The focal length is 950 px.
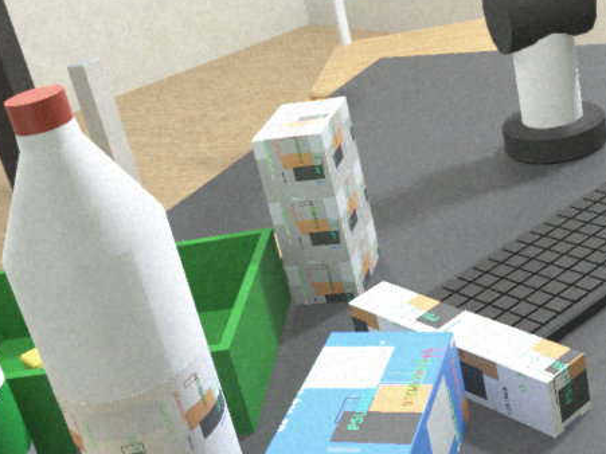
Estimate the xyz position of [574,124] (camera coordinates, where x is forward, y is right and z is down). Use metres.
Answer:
(1.022, 0.295, -0.112)

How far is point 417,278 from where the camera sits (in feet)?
2.837

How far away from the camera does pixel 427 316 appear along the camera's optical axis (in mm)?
713

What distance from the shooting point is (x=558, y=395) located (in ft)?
2.023

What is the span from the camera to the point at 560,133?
3.308 feet

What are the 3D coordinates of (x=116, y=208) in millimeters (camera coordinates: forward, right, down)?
(478, -94, -9)

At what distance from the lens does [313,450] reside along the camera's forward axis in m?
0.557

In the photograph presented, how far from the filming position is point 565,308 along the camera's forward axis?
2.403 feet

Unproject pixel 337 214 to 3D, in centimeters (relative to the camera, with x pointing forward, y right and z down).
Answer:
(81.6, 3.0, -1.1)

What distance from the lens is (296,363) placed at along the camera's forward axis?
783mm

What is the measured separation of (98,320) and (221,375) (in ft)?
0.734

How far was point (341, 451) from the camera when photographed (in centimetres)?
54.9

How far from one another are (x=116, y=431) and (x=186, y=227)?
0.608 m

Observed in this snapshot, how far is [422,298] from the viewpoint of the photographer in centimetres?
73.8
